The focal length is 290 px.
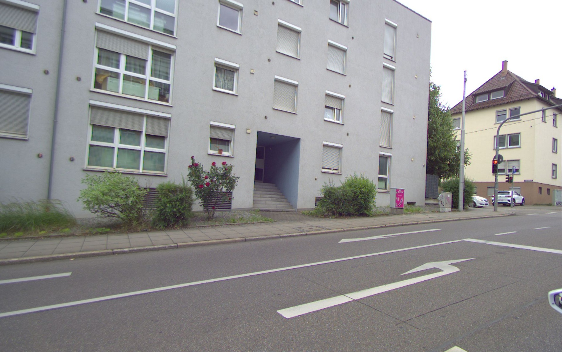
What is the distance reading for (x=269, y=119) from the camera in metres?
14.1

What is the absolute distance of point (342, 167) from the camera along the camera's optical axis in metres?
16.5

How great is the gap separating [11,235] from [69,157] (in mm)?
3404

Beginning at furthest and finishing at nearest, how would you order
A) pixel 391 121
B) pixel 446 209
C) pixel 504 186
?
pixel 504 186, pixel 391 121, pixel 446 209

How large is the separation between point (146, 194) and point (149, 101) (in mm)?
3953

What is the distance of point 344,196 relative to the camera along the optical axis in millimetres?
13323

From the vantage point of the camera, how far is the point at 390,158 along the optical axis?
18663 millimetres

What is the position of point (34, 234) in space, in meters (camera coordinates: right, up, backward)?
(-6.55, -1.43, -7.60)

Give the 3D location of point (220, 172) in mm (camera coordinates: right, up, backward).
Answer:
(-2287, 191, -10597)

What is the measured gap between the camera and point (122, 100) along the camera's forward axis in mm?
10855

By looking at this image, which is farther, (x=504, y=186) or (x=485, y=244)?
(x=504, y=186)

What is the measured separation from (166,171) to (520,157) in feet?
121

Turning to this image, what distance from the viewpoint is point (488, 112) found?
34.9 meters

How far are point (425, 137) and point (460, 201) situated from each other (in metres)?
5.42

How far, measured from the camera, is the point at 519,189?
3170cm

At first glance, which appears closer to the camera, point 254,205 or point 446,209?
point 254,205

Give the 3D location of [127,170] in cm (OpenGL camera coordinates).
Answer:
(-588, 29, -1088)

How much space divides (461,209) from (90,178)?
18864 millimetres

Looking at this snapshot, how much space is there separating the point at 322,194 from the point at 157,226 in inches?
288

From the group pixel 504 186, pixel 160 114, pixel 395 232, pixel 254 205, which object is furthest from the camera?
pixel 504 186

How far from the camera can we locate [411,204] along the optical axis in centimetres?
1856

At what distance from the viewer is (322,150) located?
16.0 metres

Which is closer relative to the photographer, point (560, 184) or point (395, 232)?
point (395, 232)
